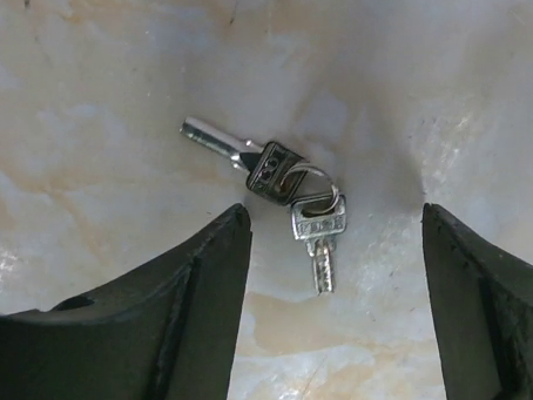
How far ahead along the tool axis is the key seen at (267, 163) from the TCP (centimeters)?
Roughly 1.0 centimeters.
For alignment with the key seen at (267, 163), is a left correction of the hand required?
Yes
